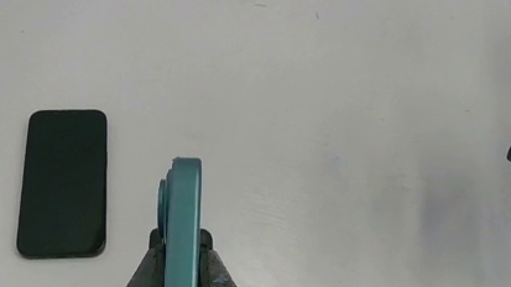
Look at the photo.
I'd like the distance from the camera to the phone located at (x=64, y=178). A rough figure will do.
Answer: Close to 42 centimeters.
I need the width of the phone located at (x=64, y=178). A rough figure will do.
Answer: 7 centimeters or so.
